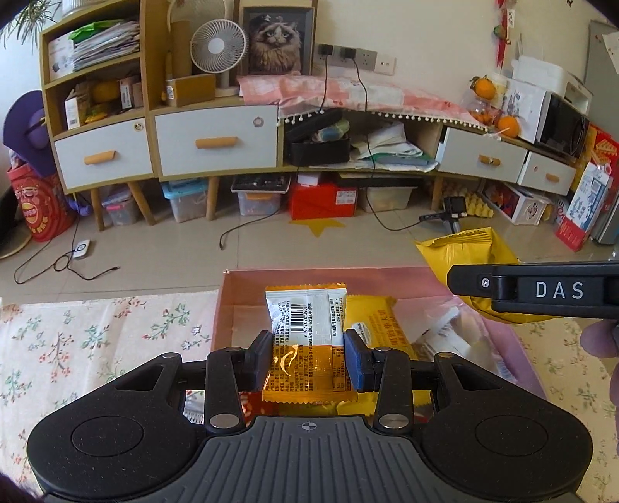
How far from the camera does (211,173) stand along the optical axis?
817 mm

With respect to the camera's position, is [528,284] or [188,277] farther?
[188,277]

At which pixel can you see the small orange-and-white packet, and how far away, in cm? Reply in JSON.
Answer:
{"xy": [308, 341], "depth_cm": 14.7}

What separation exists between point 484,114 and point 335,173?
29.89 inches

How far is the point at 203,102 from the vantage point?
0.679 metres

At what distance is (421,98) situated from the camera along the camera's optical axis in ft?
2.665

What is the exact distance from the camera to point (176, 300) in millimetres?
272

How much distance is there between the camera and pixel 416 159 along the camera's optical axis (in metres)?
0.888

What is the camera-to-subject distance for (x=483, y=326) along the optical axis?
24.2 centimetres

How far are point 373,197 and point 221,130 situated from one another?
57.0 centimetres

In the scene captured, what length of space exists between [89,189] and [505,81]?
174.9 cm

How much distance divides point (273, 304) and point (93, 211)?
105.2cm

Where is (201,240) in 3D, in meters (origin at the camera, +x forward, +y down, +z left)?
(0.876, -0.087, 0.347)

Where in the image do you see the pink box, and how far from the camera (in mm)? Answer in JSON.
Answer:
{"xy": [226, 310], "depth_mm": 231}

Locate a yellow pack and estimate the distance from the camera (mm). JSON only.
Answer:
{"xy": [377, 325], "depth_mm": 207}

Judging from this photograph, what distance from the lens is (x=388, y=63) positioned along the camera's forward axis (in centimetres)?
90.3

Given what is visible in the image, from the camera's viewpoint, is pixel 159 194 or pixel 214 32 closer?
pixel 214 32

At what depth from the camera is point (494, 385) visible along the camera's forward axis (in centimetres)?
6.7

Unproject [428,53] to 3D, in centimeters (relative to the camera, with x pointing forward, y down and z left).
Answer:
(86.9, -87.9, -48.3)

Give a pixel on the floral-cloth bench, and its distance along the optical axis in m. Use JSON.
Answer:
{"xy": [97, 333], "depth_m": 0.226}

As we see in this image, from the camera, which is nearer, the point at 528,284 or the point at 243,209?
the point at 528,284
